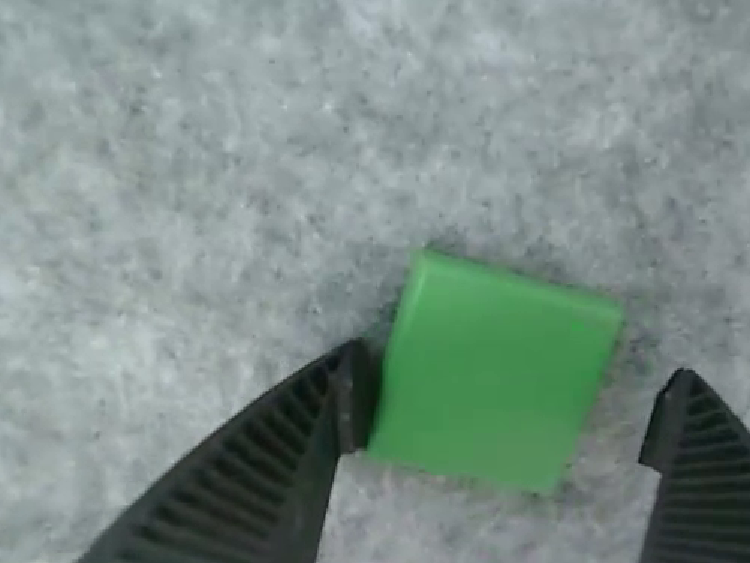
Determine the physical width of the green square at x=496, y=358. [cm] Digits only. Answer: 3.6
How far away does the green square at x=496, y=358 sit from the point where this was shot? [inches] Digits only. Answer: 4.5
